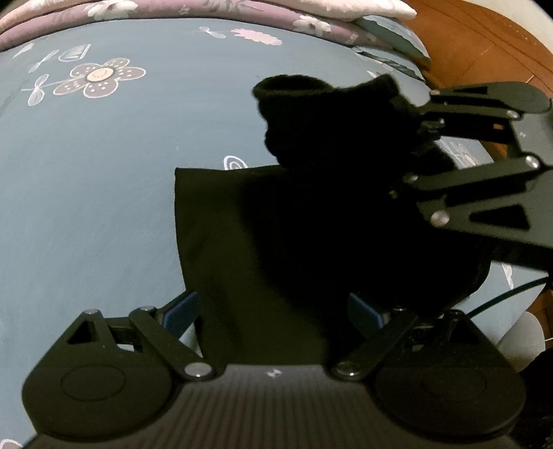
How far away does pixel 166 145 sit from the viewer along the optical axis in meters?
0.262

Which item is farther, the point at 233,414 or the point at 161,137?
the point at 161,137

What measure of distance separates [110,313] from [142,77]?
0.377 metres

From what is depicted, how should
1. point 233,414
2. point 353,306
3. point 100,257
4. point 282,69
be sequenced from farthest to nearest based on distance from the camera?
point 282,69 → point 100,257 → point 353,306 → point 233,414

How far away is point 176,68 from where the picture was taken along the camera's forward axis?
369mm

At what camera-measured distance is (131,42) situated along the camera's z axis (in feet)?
1.354

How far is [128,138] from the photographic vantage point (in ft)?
0.831

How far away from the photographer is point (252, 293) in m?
0.193

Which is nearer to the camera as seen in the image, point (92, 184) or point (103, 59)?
point (92, 184)

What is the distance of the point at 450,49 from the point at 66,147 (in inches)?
57.95

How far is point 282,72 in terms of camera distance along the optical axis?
0.461m

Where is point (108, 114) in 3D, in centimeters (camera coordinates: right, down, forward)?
(-22.3, -15.9, 26.7)

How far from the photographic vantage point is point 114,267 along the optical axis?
0.585ft

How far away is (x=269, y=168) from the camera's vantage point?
27.4 centimetres

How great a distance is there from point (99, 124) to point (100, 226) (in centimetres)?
16.2

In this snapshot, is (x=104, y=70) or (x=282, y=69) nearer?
(x=104, y=70)

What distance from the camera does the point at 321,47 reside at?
70.0cm

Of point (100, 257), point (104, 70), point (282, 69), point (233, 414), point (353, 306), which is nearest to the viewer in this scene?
point (233, 414)

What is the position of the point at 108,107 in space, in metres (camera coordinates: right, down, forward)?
(-0.230, -0.173, 0.273)

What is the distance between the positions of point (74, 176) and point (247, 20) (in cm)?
85.3

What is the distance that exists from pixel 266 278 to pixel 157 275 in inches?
3.45

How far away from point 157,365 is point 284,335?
0.136 metres

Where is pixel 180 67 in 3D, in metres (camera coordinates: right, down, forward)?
(-0.169, -0.299, 0.375)
